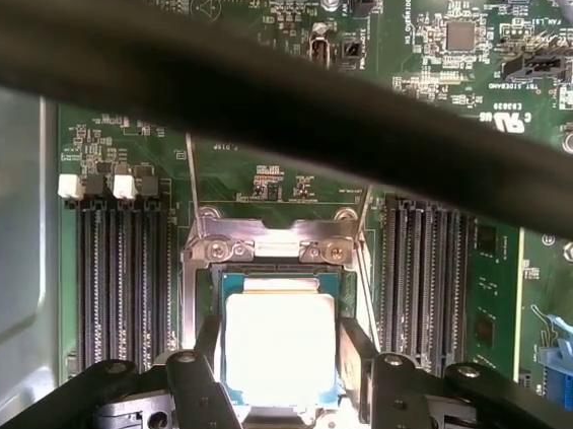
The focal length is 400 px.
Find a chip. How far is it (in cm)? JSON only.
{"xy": [461, 32], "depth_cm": 15.7}
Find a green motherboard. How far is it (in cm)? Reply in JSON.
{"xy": [434, 43], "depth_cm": 15.8}
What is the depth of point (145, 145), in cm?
16.2
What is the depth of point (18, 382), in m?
0.144
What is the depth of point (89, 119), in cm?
16.2
